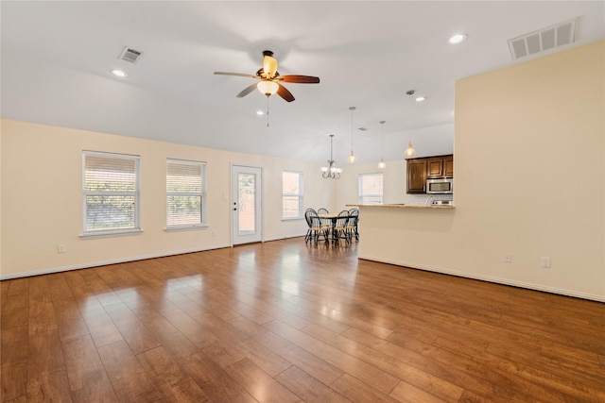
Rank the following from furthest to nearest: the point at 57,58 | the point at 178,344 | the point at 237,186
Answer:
1. the point at 237,186
2. the point at 57,58
3. the point at 178,344

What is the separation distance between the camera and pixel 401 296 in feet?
10.3

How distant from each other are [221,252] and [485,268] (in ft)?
15.7

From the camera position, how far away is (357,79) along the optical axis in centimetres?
371

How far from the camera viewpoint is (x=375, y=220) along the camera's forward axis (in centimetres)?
479

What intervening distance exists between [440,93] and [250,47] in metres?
3.10

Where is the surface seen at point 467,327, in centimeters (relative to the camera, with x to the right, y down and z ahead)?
(148, 113, 239)

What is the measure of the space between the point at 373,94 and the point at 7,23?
4.31 metres

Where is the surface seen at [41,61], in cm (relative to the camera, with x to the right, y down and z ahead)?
(-324, -174, 330)

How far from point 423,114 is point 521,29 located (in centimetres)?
263

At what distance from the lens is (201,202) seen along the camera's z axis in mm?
6035

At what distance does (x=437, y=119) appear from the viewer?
5.61 m

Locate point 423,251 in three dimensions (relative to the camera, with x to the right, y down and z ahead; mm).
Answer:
(1928, 795, 4223)

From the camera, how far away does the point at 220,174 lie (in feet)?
20.5

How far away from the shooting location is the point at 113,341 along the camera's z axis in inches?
86.7

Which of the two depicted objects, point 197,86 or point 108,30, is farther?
point 197,86

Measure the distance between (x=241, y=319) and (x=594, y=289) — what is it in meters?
3.90

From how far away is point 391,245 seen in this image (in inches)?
181

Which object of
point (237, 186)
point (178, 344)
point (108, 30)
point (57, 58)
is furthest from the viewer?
point (237, 186)

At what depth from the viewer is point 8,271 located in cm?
385

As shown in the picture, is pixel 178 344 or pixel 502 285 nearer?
pixel 178 344

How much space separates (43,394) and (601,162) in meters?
5.30

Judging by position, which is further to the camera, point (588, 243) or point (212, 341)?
point (588, 243)
